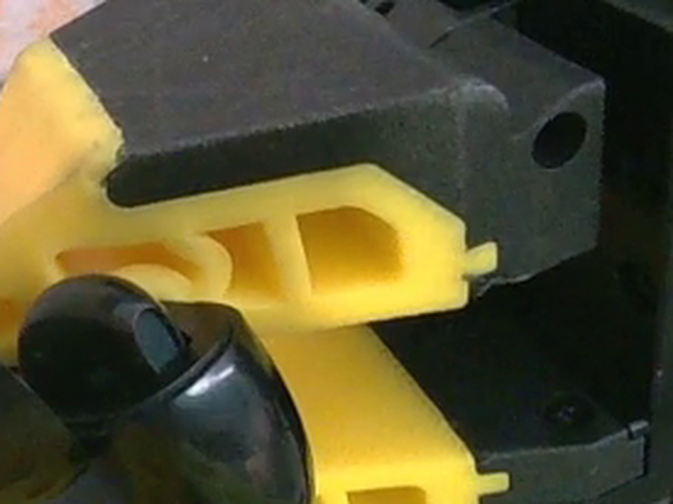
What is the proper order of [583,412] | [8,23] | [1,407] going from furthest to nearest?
[8,23] → [583,412] → [1,407]

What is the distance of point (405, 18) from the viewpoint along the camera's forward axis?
0.360 ft

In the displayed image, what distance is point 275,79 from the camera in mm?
93

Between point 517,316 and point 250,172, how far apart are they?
0.062m

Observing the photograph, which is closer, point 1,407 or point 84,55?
point 1,407

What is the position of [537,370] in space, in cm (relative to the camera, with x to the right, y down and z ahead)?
(2.6, 1.5, 13.0)

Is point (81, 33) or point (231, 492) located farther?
point (81, 33)

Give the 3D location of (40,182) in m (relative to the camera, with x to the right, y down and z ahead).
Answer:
(-0.029, -0.007, 0.091)

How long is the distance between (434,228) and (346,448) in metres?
0.037

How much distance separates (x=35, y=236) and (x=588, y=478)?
2.87 inches

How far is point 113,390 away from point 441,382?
57mm

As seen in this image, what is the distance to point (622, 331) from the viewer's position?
118 mm

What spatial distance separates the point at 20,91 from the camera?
10.4cm

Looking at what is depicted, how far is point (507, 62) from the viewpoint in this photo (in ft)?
0.323

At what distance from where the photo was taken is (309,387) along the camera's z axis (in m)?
0.129

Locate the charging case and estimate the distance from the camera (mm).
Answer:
(157, 390), 81 mm

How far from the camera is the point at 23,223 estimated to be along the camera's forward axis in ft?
0.303

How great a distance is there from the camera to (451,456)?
0.118 metres
